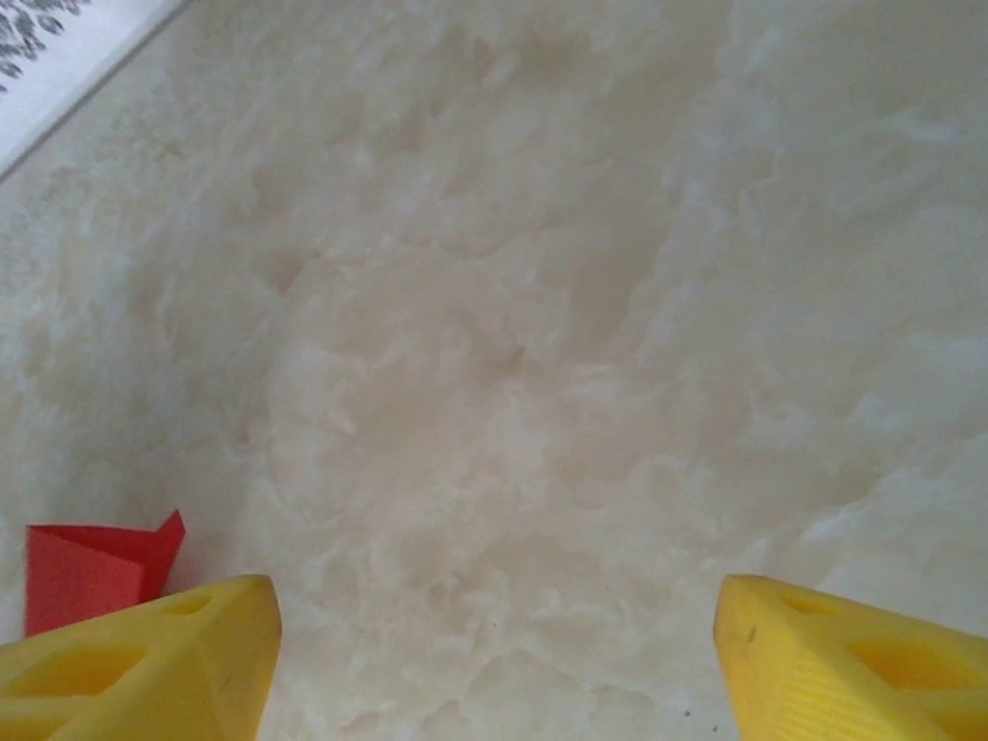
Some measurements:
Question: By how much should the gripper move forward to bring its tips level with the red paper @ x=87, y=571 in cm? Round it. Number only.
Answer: 15

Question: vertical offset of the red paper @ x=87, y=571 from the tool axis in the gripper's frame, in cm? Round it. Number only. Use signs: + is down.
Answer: 13

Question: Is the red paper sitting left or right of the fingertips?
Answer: left

